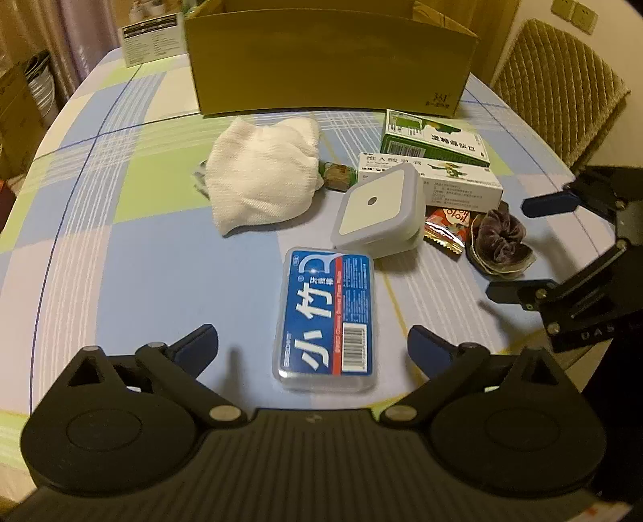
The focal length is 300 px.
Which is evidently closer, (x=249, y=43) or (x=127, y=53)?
(x=249, y=43)

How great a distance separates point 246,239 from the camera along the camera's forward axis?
23.0 cm

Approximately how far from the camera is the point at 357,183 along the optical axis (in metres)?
0.237

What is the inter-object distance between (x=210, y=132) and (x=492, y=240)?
0.304m

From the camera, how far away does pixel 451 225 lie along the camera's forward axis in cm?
23.1

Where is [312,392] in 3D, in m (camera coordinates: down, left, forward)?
(0.082, 0.002, 0.172)

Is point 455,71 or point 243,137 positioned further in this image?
point 455,71

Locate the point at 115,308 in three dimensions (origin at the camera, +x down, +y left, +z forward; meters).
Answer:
(0.038, 0.150, 0.188)

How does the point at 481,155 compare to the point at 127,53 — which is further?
the point at 127,53

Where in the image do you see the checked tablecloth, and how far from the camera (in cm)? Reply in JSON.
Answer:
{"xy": [140, 261], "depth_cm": 21.2}

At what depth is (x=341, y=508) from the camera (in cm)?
3.6

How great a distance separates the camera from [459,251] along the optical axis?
220 millimetres

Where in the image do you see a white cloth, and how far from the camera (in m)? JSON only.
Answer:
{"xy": [261, 176], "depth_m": 0.210}

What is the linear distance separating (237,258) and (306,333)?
0.299ft

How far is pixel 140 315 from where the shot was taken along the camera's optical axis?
188mm

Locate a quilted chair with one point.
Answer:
(558, 92)

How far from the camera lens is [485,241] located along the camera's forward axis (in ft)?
0.694

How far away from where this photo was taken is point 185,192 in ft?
0.835

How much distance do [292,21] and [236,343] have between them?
29.8cm

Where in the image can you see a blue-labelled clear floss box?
[328,313]

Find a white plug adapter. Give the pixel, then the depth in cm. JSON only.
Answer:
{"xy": [380, 211], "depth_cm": 19.2}

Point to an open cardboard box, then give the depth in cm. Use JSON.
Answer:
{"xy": [330, 60], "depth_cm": 27.9}

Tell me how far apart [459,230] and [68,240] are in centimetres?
35.4
